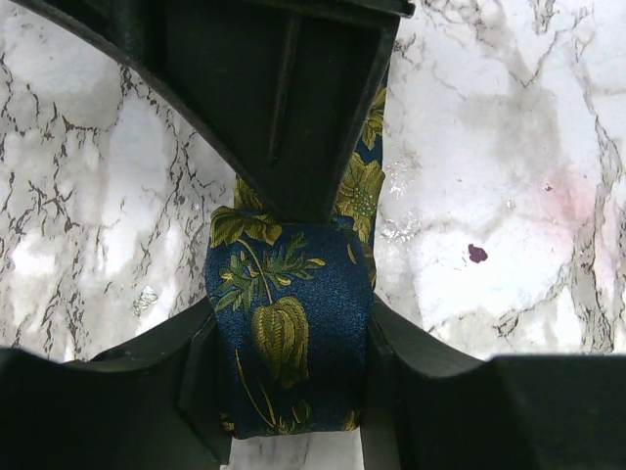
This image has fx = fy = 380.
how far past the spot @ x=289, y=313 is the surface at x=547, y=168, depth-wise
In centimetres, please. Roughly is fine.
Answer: Roughly 8 cm
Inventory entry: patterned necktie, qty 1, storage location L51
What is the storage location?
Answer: L51
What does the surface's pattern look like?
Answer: It has a marble-like pattern of dark veins on white and grey.
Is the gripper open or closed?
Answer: Closed on the fabric.
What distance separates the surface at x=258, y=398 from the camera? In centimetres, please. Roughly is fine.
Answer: Roughly 9 cm
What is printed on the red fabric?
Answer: The fabric is blue, with a plant design.
